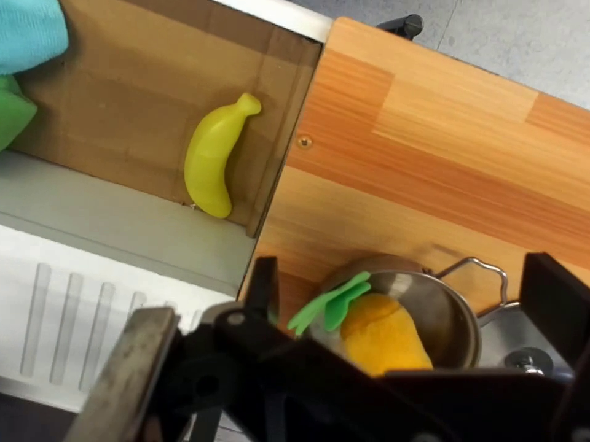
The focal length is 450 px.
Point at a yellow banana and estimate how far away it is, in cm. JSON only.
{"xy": [214, 157], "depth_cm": 32.8}
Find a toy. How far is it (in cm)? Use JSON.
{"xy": [385, 335], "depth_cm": 24.1}
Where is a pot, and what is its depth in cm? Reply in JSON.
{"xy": [455, 319], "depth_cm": 26.5}
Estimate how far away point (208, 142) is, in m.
0.324
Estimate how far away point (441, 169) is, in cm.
24.8
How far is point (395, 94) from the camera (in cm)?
23.3
